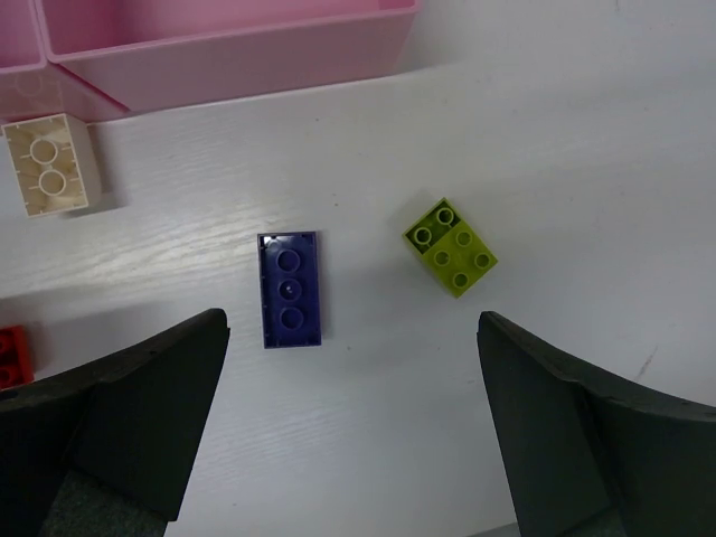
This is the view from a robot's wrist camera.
The camera sees the surface at (340, 73) at a depth of 234 millimeters.
The distance from the surface at (361, 250) to the surface at (81, 408) is 189 millimeters.
From the camera, the surface at (361, 250) is more distant than the surface at (81, 408) by 180 millimeters.
Of the surface at (578, 515) and the surface at (493, 379), the lower depth value goes to the surface at (578, 515).
